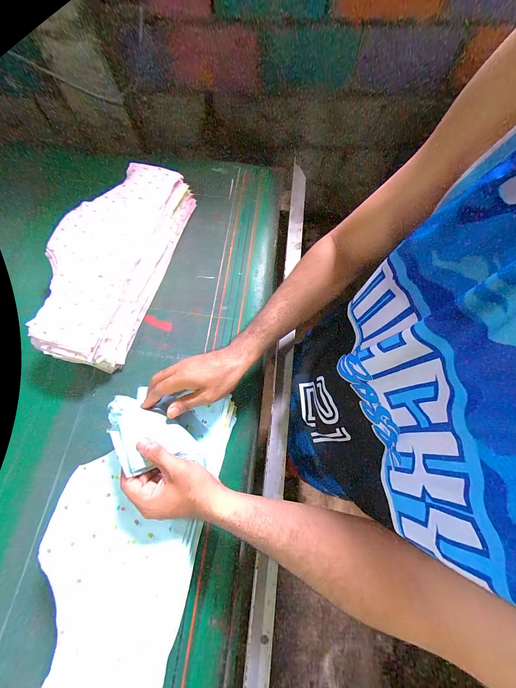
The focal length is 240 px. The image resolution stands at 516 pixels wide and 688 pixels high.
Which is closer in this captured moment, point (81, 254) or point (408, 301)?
point (408, 301)

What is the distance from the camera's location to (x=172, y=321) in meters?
0.555

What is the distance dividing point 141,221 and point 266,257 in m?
0.284

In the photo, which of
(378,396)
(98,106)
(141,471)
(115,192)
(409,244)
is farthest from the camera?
(115,192)

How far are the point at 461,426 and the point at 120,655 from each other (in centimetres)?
48.0

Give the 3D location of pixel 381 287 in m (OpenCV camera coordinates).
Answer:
(0.133, -0.061, 0.263)

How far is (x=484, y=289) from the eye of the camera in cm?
16.6

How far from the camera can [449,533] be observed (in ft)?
0.625

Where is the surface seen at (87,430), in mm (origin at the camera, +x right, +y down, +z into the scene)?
(-330, 168, 473)

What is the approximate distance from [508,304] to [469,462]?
0.367 feet

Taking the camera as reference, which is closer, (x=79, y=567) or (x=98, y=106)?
(x=79, y=567)

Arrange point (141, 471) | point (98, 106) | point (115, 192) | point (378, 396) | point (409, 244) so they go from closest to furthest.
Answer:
point (409, 244)
point (378, 396)
point (141, 471)
point (98, 106)
point (115, 192)

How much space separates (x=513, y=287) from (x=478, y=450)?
4.36 inches

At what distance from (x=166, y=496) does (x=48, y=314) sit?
0.394 meters

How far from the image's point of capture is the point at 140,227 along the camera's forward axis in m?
0.520

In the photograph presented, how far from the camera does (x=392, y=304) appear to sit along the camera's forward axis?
0.251m

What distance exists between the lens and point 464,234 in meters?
0.181

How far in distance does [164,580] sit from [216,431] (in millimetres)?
208

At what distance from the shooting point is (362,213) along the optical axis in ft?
1.066

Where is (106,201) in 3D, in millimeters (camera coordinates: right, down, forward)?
(-339, -319, 548)

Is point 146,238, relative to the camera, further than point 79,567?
Yes

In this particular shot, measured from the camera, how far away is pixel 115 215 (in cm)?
52.0

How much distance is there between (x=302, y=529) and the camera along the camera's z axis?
0.965 feet
